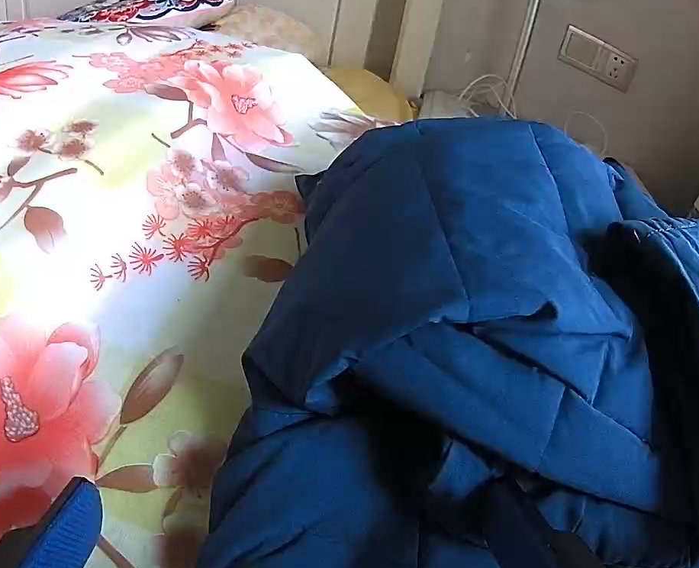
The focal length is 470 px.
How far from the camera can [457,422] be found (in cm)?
9.8

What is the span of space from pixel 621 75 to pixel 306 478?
102.4 centimetres

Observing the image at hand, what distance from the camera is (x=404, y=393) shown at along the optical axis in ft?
0.323

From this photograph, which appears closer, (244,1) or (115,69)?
(115,69)

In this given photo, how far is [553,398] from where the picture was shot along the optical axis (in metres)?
0.098

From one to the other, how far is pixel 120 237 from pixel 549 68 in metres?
0.927

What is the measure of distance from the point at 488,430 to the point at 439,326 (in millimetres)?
25

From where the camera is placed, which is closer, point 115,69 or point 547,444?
point 547,444

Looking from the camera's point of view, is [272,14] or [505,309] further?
[272,14]

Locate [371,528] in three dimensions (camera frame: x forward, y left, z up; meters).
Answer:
(0.093, -0.006, -0.053)

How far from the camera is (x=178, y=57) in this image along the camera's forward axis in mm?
250

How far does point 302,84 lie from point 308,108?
20 millimetres

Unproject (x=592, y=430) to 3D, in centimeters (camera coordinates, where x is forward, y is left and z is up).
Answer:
(9.7, -5.9, -3.2)

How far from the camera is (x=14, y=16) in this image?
0.887m

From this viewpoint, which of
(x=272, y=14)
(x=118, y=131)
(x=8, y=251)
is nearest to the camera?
(x=8, y=251)

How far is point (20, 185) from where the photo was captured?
148 mm

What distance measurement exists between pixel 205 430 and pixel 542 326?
95mm

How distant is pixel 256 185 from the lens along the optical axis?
22.9 centimetres

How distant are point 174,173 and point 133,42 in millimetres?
130

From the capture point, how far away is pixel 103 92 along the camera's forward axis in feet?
0.658

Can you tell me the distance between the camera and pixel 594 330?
10.6 cm

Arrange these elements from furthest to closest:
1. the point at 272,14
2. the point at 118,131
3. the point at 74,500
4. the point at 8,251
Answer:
the point at 272,14, the point at 118,131, the point at 8,251, the point at 74,500

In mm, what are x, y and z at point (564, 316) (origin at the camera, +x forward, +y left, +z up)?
(104, -51, -6)
